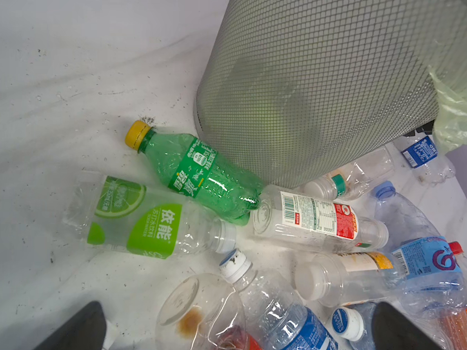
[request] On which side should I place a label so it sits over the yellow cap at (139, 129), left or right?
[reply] left
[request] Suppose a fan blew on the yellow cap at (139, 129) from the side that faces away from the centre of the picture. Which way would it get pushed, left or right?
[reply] right
